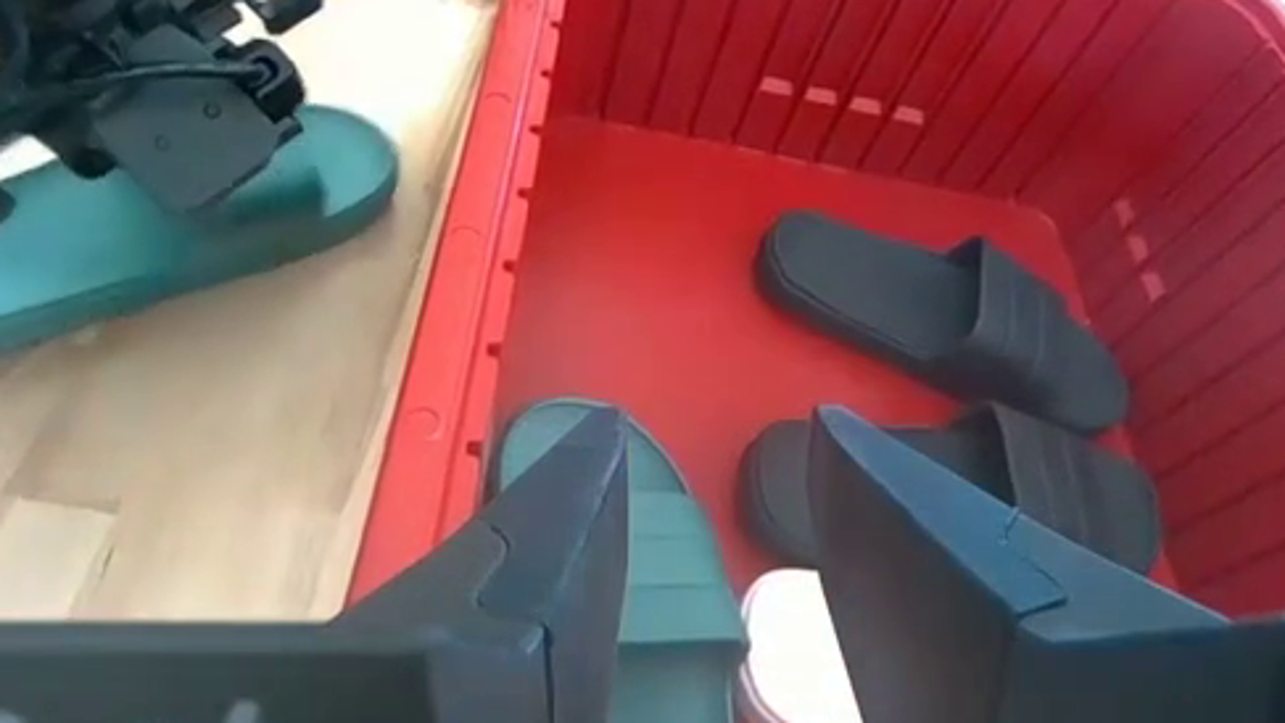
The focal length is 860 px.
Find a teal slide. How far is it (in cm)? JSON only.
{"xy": [682, 626], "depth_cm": 33.6}
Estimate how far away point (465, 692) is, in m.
0.039
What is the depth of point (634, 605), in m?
0.340
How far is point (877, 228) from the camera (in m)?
0.592
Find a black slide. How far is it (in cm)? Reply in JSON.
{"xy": [951, 312], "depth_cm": 51.9}
